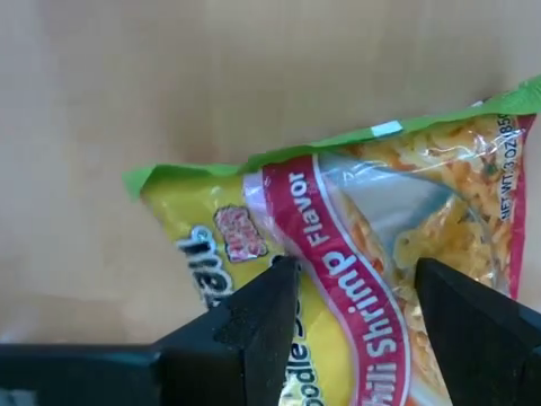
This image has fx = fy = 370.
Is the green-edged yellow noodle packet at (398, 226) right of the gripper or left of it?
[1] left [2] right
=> 2
